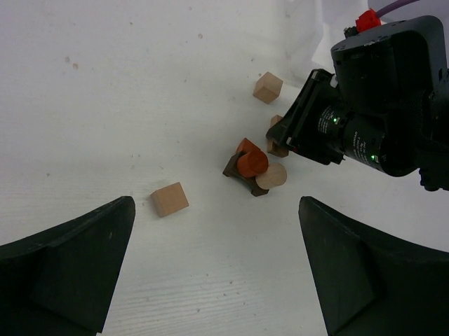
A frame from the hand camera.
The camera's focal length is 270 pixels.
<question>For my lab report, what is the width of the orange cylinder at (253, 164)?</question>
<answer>around 4.0 cm</answer>
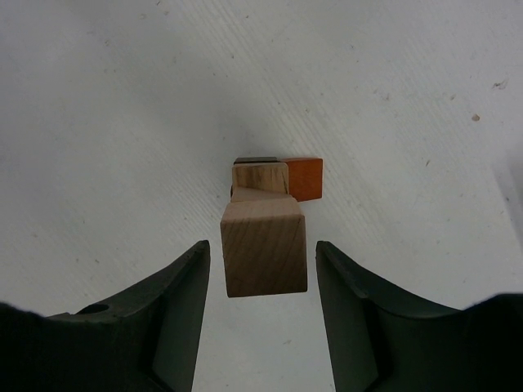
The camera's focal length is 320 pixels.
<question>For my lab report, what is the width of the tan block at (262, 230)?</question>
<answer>around 2.9 cm</answer>
